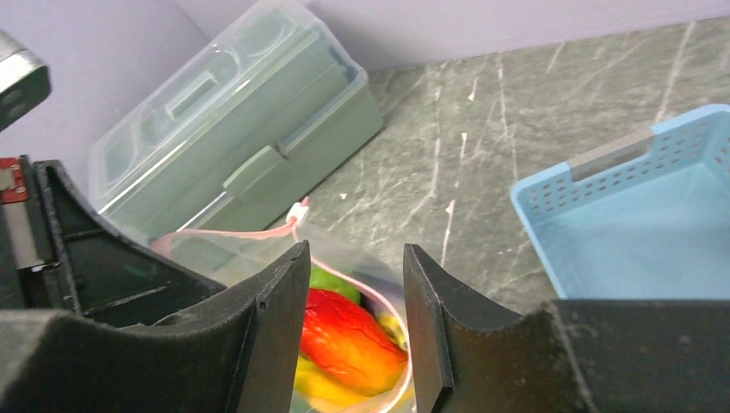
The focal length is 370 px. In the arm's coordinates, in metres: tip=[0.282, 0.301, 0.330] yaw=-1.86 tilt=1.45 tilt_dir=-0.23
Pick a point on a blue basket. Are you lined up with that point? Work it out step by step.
Blue basket: at (624, 210)
Spot straight below the gripper: (503, 367)
Gap right in the picture: about 0.158 m
Gap up in the picture: about 0.149 m
Picture right, in the arm's axes = (cos(yaw), sin(yaw)) = (cos(-1.86), sin(-1.86)) = (-0.285, -0.958)
Picture up, in the arm's axes = (-sin(yaw), cos(yaw)) = (0.958, -0.285)
Move = gap right * picture right + gap up * picture up = 0.158 * (-0.285, -0.958) + 0.149 * (0.958, -0.285) = (0.098, -0.194) m
Target = tip + move = (0.282, 0.301) + (0.098, -0.194) = (0.380, 0.107) m
Length of the move = sqrt(0.098^2 + (-0.194)^2) = 0.217 m
Lined up (within 0.02 m)? 0.217 >= 0.02, so no
